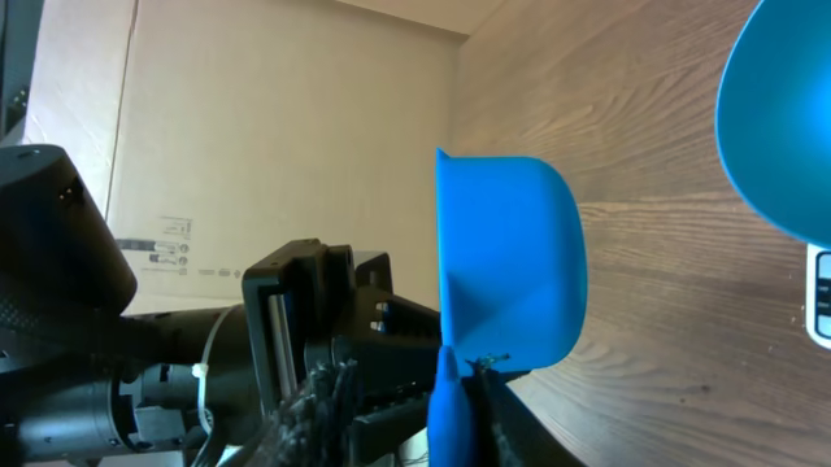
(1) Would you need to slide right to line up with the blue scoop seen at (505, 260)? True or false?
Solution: true
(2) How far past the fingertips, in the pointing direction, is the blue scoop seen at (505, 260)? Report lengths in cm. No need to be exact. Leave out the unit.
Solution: 4
